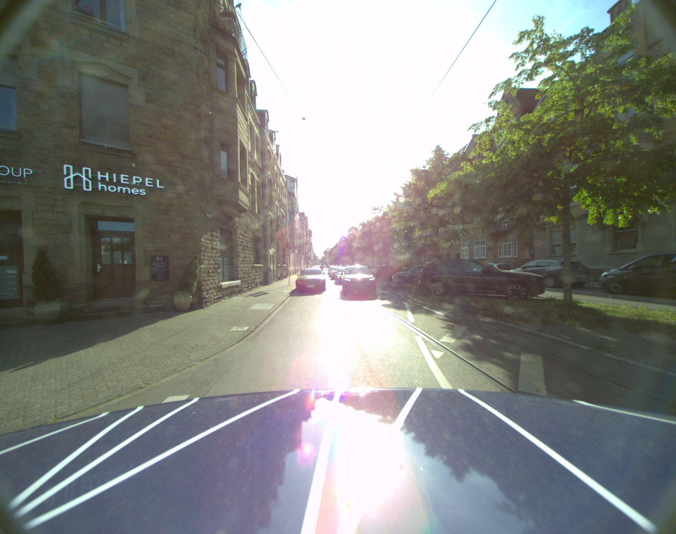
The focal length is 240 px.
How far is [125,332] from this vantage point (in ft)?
19.7

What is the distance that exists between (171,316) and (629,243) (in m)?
26.9

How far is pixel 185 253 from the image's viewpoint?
8.05 metres

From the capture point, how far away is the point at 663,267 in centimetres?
913

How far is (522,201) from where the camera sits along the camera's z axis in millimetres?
6600

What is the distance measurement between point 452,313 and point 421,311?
1.02 meters

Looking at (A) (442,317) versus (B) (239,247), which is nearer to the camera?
(A) (442,317)

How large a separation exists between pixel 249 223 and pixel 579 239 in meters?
22.0

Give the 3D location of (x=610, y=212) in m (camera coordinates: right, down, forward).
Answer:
(7.84, -1.64, 6.86)

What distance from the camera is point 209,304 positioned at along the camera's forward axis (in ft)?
29.0

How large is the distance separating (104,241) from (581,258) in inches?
1003

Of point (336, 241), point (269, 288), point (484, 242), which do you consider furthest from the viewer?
point (336, 241)

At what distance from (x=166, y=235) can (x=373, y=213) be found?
59.7 ft

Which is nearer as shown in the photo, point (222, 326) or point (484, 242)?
point (222, 326)

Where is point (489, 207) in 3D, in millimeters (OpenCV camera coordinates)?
(3818, -1570, 6026)

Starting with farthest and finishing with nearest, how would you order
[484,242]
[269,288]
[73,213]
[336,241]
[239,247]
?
[336,241] > [484,242] > [269,288] > [239,247] > [73,213]

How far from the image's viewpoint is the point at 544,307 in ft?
24.8

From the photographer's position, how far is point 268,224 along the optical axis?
1877 centimetres

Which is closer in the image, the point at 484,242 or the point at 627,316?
the point at 627,316

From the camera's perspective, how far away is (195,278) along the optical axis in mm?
7757

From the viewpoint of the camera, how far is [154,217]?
762 cm

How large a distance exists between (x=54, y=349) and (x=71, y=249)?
323cm

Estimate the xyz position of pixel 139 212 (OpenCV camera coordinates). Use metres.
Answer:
(-6.25, -1.79, 7.42)
